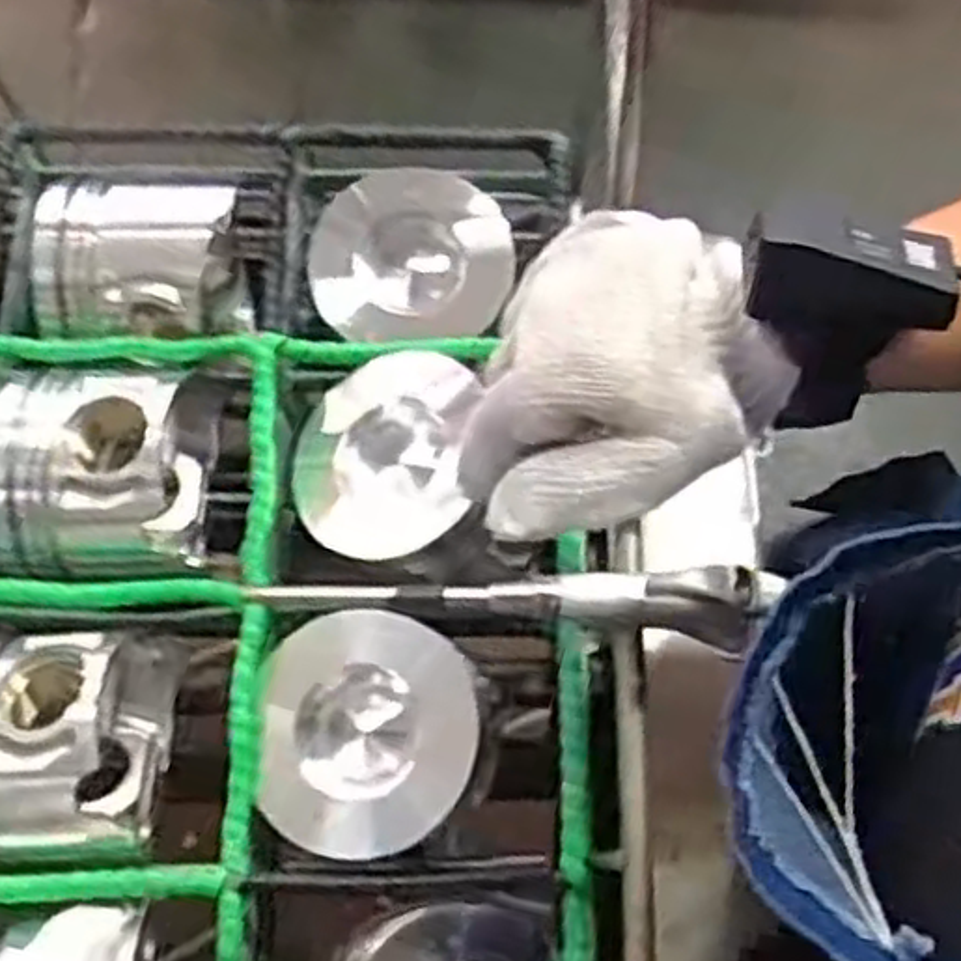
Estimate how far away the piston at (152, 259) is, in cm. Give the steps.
Endpoints: (28, 264), (244, 264)
Actual size ≈ 12.2 cm
Size in the image = 244 - 28 = 216 px
Focal length ≈ 1200 px
Distance from the camera = focal length · actual size / size in the image = 1200 · 12.2 / 216 = 67.8 cm
